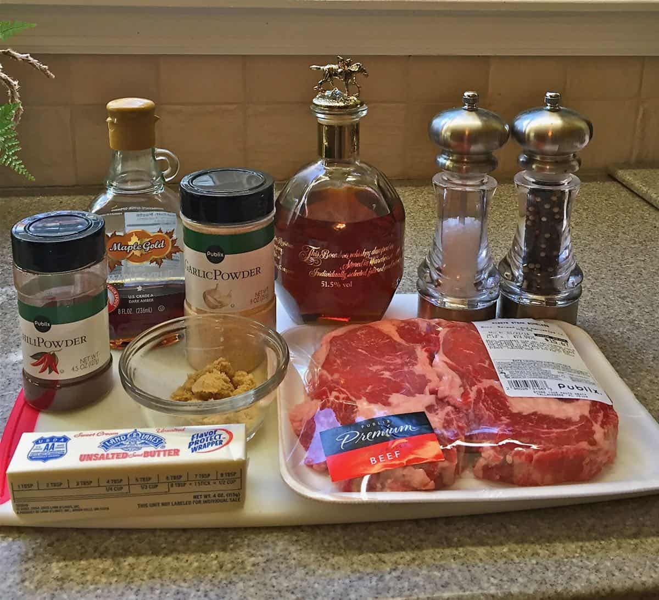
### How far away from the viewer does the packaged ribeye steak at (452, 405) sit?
701 mm or so.

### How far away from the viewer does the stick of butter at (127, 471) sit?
634 mm or so.

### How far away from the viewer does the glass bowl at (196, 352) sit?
764 mm or so.

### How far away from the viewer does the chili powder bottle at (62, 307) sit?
690 mm or so.

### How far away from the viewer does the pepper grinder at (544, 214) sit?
804 mm or so.

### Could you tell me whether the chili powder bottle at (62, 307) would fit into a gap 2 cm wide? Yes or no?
no

